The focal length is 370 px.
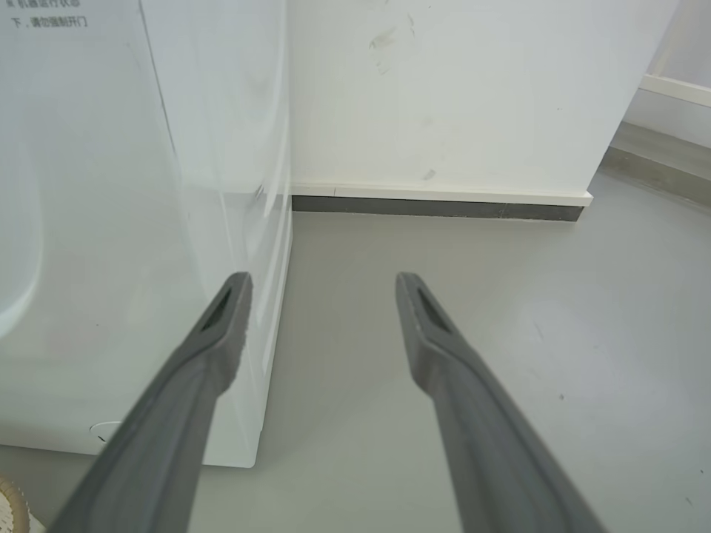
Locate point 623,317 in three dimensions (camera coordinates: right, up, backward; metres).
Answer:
(0.491, -0.093, -0.711)

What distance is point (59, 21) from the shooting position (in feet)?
0.395

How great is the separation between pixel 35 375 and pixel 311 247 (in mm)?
552

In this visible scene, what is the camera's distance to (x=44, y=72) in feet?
0.431

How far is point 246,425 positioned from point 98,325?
0.632ft

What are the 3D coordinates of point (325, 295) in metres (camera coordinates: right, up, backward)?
(-0.058, -0.053, -0.686)

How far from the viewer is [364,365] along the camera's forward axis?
1.907 ft

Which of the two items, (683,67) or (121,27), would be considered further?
(683,67)

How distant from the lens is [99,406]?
320mm

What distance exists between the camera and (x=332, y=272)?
73.5 cm

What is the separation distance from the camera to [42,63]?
0.424 ft

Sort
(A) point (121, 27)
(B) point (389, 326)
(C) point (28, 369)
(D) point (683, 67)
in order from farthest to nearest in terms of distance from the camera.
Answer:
(D) point (683, 67) > (B) point (389, 326) > (C) point (28, 369) > (A) point (121, 27)

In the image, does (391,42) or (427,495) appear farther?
(391,42)

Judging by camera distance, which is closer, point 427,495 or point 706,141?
point 427,495

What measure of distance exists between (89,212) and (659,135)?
160.1 cm

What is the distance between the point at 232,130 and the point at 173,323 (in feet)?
0.486

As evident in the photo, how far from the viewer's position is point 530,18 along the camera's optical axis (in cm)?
64.7

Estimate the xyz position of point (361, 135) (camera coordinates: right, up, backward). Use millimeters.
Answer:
(12, 280, -775)

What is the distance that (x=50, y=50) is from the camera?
12.6 centimetres

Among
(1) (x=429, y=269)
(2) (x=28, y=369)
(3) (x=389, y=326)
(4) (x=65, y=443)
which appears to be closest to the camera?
(2) (x=28, y=369)

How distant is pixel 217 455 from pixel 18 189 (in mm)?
341

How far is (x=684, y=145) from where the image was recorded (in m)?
1.204

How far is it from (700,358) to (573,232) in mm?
347
